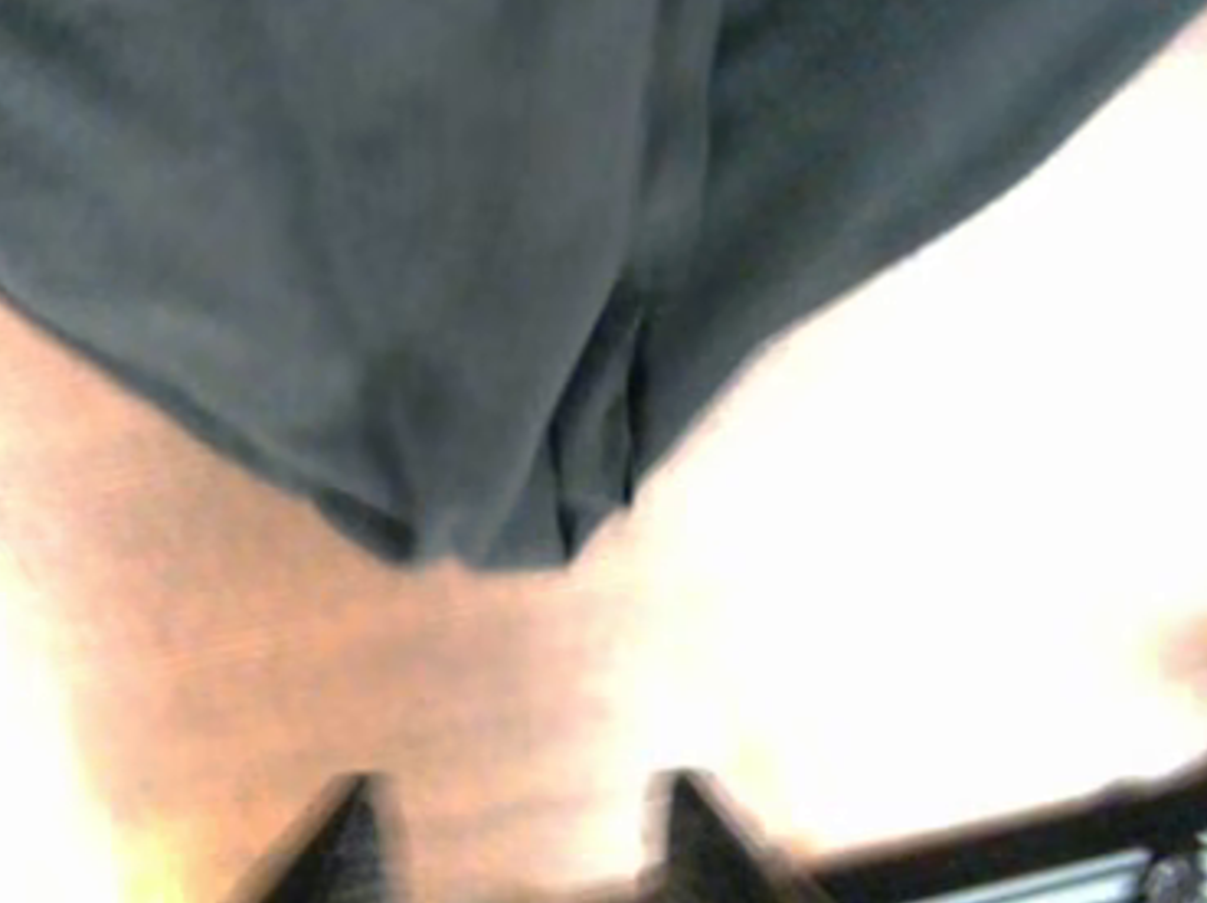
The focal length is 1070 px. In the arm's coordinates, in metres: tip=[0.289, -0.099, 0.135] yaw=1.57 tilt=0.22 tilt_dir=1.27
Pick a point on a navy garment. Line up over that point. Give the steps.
Navy garment: at (417, 142)
Spot straight below the gripper: (384, 269)
Offset right in the image ≈ 0.008 m
Offset up in the image ≈ 0.026 m
Image right, in the arm's axes = (cos(yaw), sin(yaw)) = (cos(1.57), sin(1.57)) = (0.001, 1.000)
Image up, in the arm's axes = (-sin(yaw), cos(yaw)) = (-1.000, 0.001)
Move = offset right × image right + offset up × image up = 0.008 × (0.001, 1.000) + 0.026 × (-1.000, 0.001) = (-0.026, 0.008) m
Goal = tip + move = (0.289, -0.099) + (-0.026, 0.008) = (0.263, -0.091) m
Length of the move = √((-0.026)² + 0.008²) = 0.027 m
Already lined up (within 0.02 m)? 0.027 ≥ 0.02, so no
